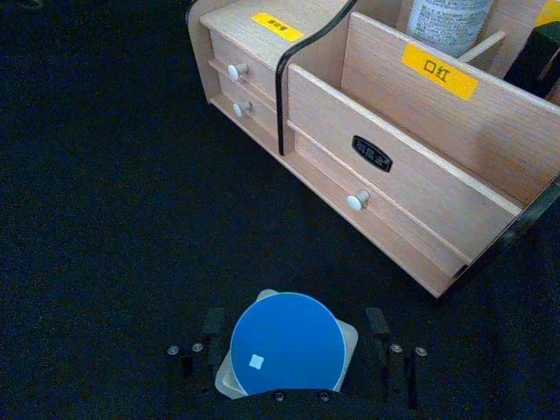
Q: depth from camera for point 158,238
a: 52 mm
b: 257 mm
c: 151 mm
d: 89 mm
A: b
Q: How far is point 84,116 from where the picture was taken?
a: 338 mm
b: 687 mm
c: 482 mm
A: a
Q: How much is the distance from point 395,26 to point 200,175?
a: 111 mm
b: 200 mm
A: b
